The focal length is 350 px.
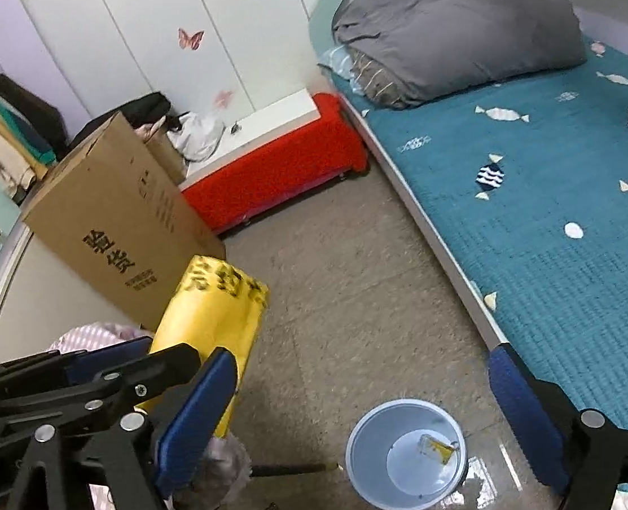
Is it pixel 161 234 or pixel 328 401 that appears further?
pixel 161 234

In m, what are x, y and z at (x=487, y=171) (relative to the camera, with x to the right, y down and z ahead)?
(0.410, -0.204, 0.745)

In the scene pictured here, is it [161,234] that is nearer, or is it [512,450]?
[512,450]

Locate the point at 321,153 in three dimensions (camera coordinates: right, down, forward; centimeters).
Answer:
(2.7, -43.1, 143.7)

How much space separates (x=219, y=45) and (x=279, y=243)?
95.8 centimetres

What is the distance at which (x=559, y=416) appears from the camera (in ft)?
0.228

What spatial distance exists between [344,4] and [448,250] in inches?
50.38

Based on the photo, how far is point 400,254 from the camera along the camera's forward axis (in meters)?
1.233

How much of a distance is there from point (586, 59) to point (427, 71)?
28.25 inches

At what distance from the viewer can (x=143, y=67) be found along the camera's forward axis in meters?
1.313

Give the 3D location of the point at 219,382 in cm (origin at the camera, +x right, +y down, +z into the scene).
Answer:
(-3.1, 4.0, 10.3)

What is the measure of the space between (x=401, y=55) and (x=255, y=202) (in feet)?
2.943

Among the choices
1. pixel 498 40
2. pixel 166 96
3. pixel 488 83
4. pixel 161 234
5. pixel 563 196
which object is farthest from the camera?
pixel 166 96

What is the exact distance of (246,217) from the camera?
1.599 metres

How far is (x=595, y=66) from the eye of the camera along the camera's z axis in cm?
84.3

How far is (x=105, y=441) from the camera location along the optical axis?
6.7cm

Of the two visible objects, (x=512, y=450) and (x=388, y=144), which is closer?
(x=512, y=450)

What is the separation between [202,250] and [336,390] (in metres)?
0.783

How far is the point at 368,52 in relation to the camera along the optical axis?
989 millimetres

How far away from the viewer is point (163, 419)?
0.262 feet

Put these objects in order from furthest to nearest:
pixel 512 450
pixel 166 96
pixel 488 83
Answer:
1. pixel 166 96
2. pixel 488 83
3. pixel 512 450

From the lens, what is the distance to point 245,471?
0.490 m

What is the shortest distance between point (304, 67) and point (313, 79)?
7.4cm
